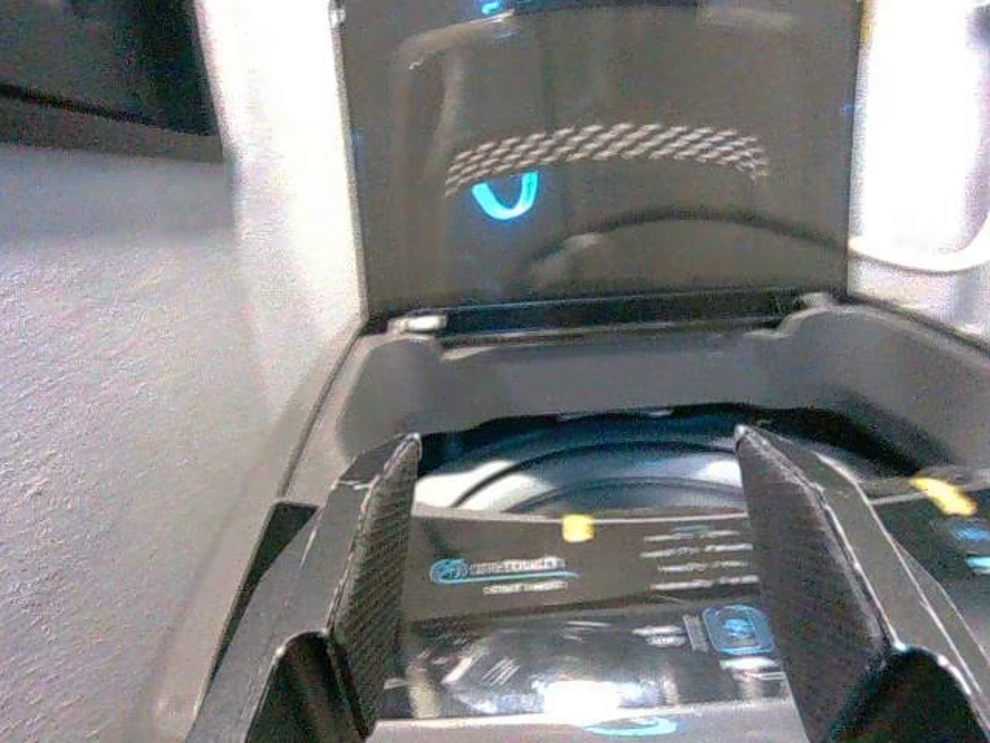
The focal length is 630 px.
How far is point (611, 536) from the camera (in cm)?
24.9
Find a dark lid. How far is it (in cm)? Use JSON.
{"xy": [593, 147], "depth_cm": 50.6}
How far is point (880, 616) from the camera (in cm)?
6.7
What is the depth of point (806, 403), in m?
0.52
